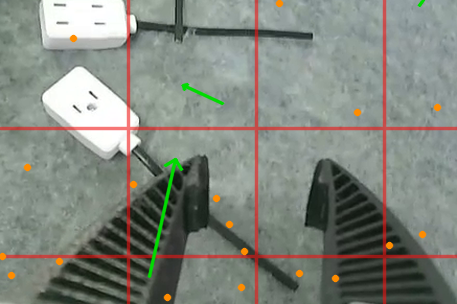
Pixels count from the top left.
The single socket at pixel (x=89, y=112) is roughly 3.2 centimetres across.
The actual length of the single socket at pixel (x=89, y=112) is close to 5.6 centimetres.
